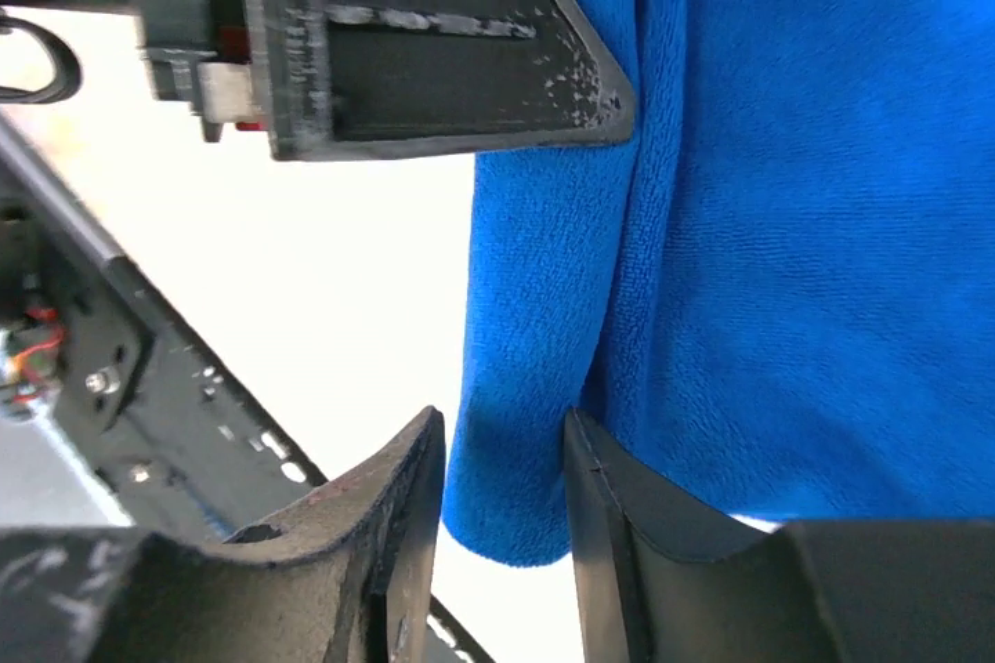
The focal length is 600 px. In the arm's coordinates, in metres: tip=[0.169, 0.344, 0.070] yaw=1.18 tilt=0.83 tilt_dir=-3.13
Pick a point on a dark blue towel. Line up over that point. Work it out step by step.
Dark blue towel: at (796, 279)
Where the gripper would land: (507, 417)
Offset right in the picture ~ 0.064 m
Offset up in the picture ~ 0.035 m
Picture right, in the arm's axes = (cos(yaw), sin(yaw)) = (cos(1.18), sin(1.18)) = (0.381, 0.925)
Picture up, in the arm's axes = (-sin(yaw), cos(yaw)) = (-0.925, 0.381)
Move = offset right * picture right + offset up * picture up = 0.064 * (0.381, 0.925) + 0.035 * (-0.925, 0.381) = (-0.008, 0.073) m
Target = tip + move = (0.169, 0.344) + (-0.008, 0.073) = (0.161, 0.417) m
Length of the move = sqrt((-0.008)**2 + 0.073**2) = 0.073 m
Lined up to begin with (within 0.02 m)? 0.073 >= 0.02, so no
